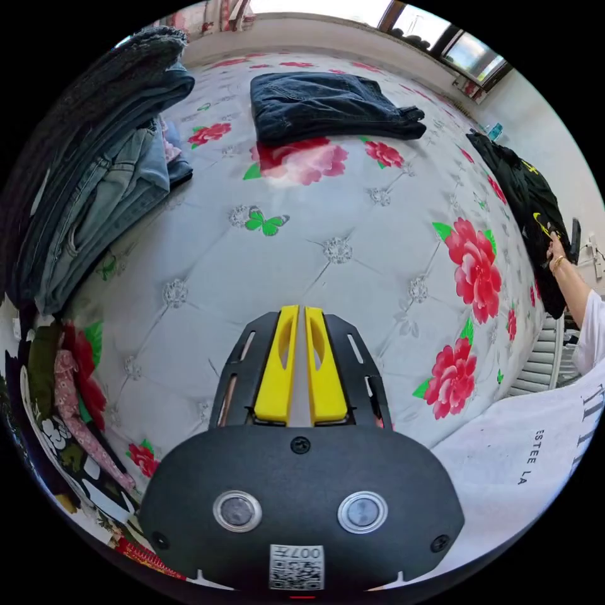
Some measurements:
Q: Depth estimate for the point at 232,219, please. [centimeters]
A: 19.0 cm
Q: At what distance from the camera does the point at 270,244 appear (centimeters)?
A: 19.2 cm
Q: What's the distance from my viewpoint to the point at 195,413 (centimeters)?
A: 16.4 cm
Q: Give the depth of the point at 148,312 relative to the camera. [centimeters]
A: 16.6 cm
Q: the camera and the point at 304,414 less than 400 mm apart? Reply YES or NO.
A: YES
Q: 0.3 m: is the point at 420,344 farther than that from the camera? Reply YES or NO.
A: NO
